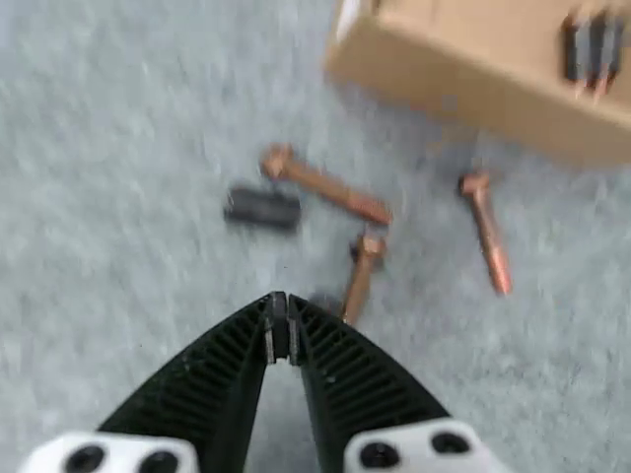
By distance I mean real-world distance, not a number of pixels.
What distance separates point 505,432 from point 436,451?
0.736 ft

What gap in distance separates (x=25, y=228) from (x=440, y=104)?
0.205m

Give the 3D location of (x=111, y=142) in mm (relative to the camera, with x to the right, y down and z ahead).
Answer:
(-87, -40, 206)

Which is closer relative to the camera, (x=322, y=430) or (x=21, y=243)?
(x=322, y=430)

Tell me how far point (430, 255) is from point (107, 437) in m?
0.199

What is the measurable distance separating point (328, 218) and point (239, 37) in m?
0.099

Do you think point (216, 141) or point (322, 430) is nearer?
point (322, 430)

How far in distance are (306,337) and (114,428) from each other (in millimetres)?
46

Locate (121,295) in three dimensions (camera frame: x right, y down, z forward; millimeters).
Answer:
(-84, 30, 209)

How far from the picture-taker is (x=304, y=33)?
225mm

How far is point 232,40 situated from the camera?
0.218 metres

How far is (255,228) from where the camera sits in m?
0.221

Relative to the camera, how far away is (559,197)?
10.25 inches

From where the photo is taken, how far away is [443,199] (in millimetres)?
244

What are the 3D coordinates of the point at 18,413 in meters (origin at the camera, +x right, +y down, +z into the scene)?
(-0.127, 0.082, 0.200)

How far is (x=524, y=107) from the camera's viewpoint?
208mm

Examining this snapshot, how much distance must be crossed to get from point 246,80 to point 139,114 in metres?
0.054

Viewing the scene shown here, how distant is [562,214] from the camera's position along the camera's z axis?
261 millimetres

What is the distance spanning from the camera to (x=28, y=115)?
19.8cm

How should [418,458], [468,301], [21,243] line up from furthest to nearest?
[468,301]
[21,243]
[418,458]

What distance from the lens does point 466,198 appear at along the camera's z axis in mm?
246

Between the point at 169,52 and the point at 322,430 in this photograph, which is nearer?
the point at 322,430

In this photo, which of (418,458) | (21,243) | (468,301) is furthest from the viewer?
(468,301)
